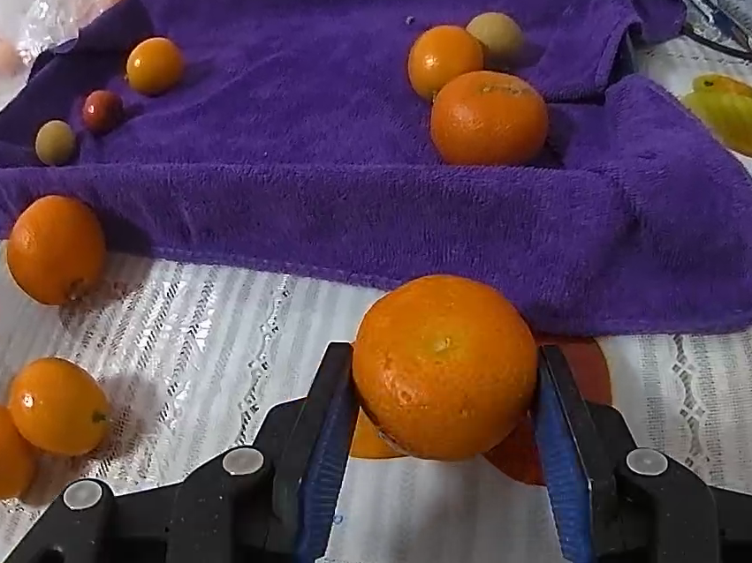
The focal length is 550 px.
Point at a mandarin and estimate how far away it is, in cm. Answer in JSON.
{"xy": [445, 354], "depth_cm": 10.1}
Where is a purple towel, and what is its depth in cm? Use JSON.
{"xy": [274, 111], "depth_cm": 24.3}
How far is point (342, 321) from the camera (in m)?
0.162
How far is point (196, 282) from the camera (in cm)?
17.9
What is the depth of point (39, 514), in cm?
11.7
